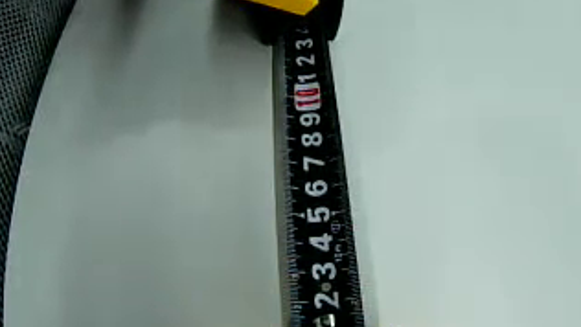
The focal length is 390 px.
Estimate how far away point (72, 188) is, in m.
0.15
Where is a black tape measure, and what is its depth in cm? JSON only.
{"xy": [324, 305], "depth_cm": 11.1}
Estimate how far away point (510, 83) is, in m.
0.17
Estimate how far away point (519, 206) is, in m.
0.15
